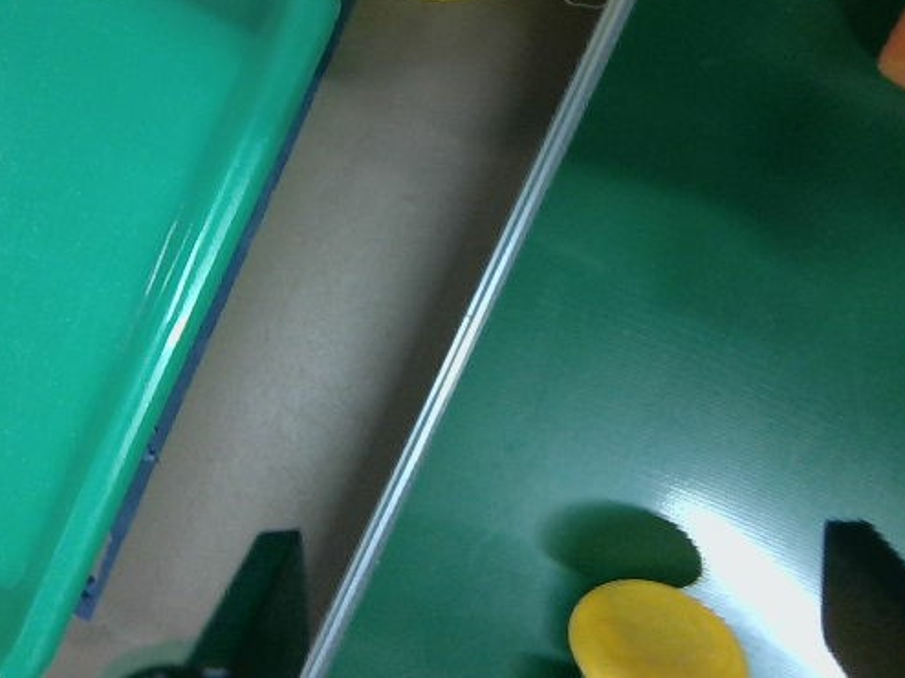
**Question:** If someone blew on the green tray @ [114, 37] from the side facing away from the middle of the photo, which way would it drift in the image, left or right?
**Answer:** right

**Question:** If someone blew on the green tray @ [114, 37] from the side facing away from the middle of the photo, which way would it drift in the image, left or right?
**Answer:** right

